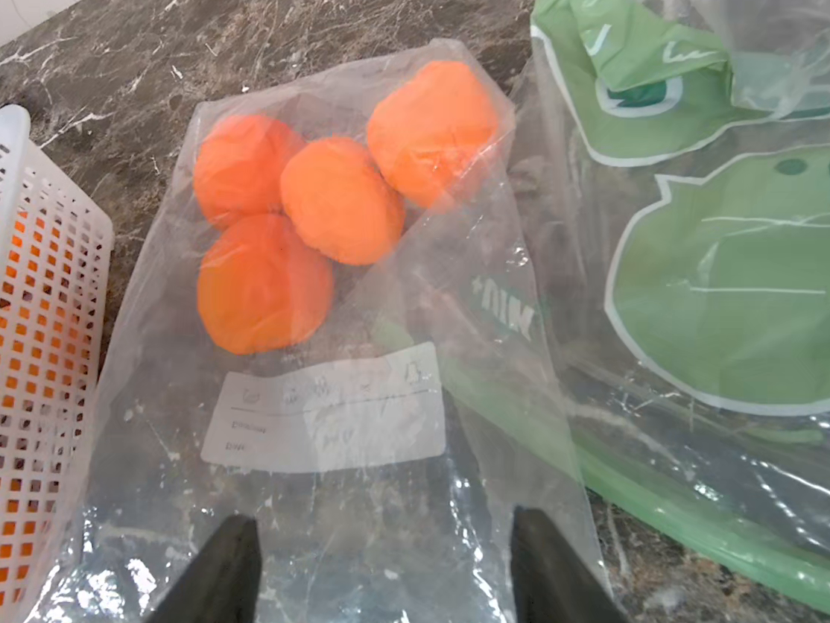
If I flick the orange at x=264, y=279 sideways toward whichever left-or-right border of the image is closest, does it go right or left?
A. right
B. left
B. left
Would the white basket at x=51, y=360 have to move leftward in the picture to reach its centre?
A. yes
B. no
B. no
